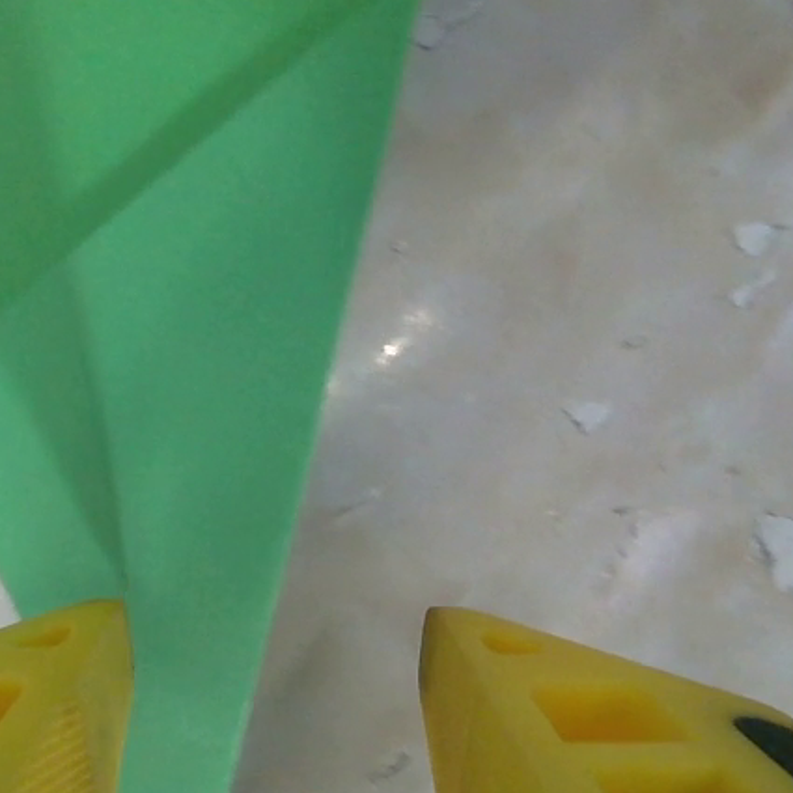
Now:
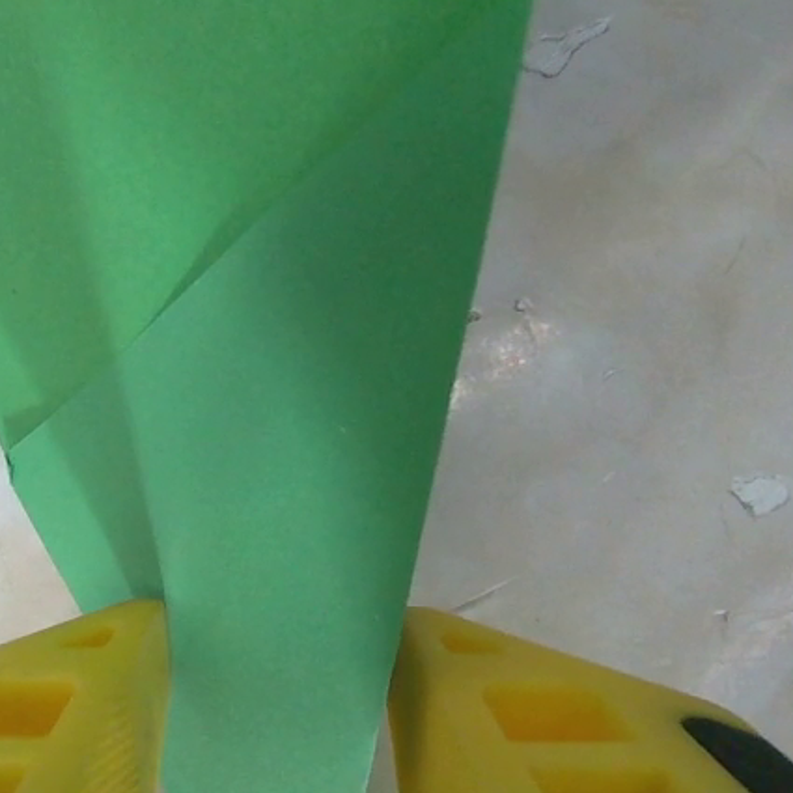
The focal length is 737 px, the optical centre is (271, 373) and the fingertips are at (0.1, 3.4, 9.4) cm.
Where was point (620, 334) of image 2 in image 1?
[482, 277]
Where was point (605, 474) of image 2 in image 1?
[465, 396]
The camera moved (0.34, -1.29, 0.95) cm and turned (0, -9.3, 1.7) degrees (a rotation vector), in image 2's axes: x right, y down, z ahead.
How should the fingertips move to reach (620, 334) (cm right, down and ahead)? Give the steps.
Same point in image 1: (482, 277)
Lens distortion: small
Without the rotation = (482, 277) rotated by (0, 9.3, -1.7) degrees = (616, 263)
Parallax in y = 263 − 334 = -71 px
Pixels from centre = 263 − 373 = -110 px
Depth = (focal length × move down − pixels from centre × move ahead) ÷ parallax = (737 × (-1.29) − (-110) × 0.95) ÷ (-71) = (-950.73 − (-104.5)) ÷ (-71) = -846.23 ÷ (-71) = 11.9 cm
Right of the camera = (x − centre x) × depth ÷ focal length = (620 − 271) × 11.9 ÷ 737 = 5.6 cm
Down from the camera = (y − centre y) × depth ÷ focal length = (334 − 373) × 11.9 ÷ 737 = -0.6 cm
Offset = (right, down, depth) − fingertips = (5.6, -0.6, 11.9) − (0.1, 3.4, 9.4) = (5.5, -4.0, 2.5) cm
Between the fingers? no
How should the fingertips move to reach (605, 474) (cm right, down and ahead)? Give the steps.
Same point in image 1: (465, 396)
Lens distortion: small
Without the rotation = (465, 396) rotated by (0, 9.3, -1.7) degrees = (600, 389)
Parallax in y = 389 − 474 = -85 px
Pixels from centre = 389 − 373 = 16 px
Depth = (focal length × move down − pixels from centre × move ahead) ÷ parallax = (737 × (-1.29) − 16 × 0.95) ÷ (-85) = (-950.73 − 15.2) ÷ (-85) = -965.93 ÷ (-85) = 11.4 cm
Right of the camera = (x − centre x) × depth ÷ focal length = (605 − 271) × 11.4 ÷ 737 = 5.2 cm
Down from the camera = (y − centre y) × depth ÷ focal length = (474 − 373) × 11.4 ÷ 737 = 1.6 cm
Offset = (right, down, depth) − fingertips = (5.2, 1.6, 11.4) − (0.1, 3.4, 9.4) = (5.1, -1.8, 2.0) cm
Between the fingers? no
